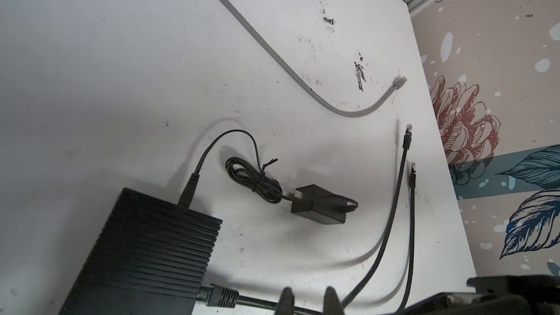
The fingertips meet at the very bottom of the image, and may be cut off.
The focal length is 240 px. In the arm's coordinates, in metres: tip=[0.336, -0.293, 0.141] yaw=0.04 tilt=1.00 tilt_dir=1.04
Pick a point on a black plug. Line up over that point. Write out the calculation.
Black plug: pixel (219, 296)
Spot straight below the gripper: (199, 273)
Offset right in the image ~ 0.009 m
Offset up in the image ~ -0.013 m
Image right, in the arm's axes = (cos(yaw), sin(yaw)) = (cos(0.04), sin(0.04)) = (0.999, 0.040)
Image up, in the arm's axes = (-sin(yaw), cos(yaw)) = (-0.040, 0.999)
Move = offset right * image right + offset up * image up = 0.009 * (0.999, 0.040) + (-0.013) * (-0.040, 0.999) = (0.010, -0.013) m
New position = tip + move = (0.336, -0.293) + (0.010, -0.013) = (0.346, -0.306) m
Length of the move = sqrt(0.010**2 + (-0.013)**2) = 0.016 m
Lined up before the move (within 0.02 m)? 0.016 < 0.02, so yes
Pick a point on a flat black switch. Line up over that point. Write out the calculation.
Flat black switch: pixel (134, 266)
Spot straight below the gripper: (199, 273)
Offset right in the image ~ -0.047 m
Offset up in the image ~ 0.009 m
Image right, in the arm's axes = (cos(yaw), sin(yaw)) = (cos(0.04), sin(0.04)) = (0.999, 0.040)
Image up, in the arm's axes = (-sin(yaw), cos(yaw)) = (-0.040, 0.999)
Move = offset right * image right + offset up * image up = -0.047 * (0.999, 0.040) + 0.009 * (-0.040, 0.999) = (-0.047, 0.007) m
New position = tip + move = (0.336, -0.293) + (-0.047, 0.007) = (0.289, -0.286) m
Length of the move = sqrt((-0.047)**2 + 0.007**2) = 0.048 m
Lined up before the move (within 0.02 m)? 0.048 >= 0.02, so no
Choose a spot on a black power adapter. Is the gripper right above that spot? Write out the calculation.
Black power adapter: pixel (316, 208)
Spot straight below the gripper: (199, 273)
Offset right in the image ~ 0.092 m
Offset up in the image ~ 0.051 m
Image right, in the arm's axes = (cos(yaw), sin(yaw)) = (cos(0.04), sin(0.04)) = (0.999, 0.040)
Image up, in the arm's axes = (-sin(yaw), cos(yaw)) = (-0.040, 0.999)
Move = offset right * image right + offset up * image up = 0.092 * (0.999, 0.040) + 0.051 * (-0.040, 0.999) = (0.090, 0.055) m
New position = tip + move = (0.336, -0.293) + (0.090, 0.055) = (0.426, -0.238) m
Length of the move = sqrt(0.090**2 + 0.055**2) = 0.105 m
Lined up (within 0.02 m)? 0.105 >= 0.02, so no
